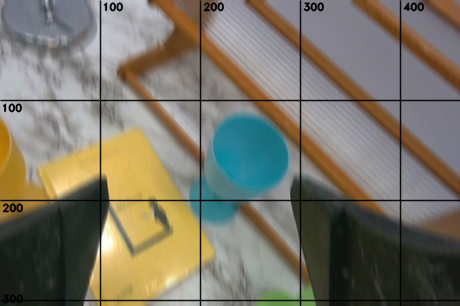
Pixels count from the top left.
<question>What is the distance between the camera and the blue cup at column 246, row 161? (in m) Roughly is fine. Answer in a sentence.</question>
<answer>From where the picture was taken, the blue cup at column 246, row 161 is about 0.37m away.</answer>
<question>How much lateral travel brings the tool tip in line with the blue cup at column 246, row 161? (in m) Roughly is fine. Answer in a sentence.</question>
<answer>In the left-right direction, the blue cup at column 246, row 161 is displaced from the claw by 0.05m right.</answer>
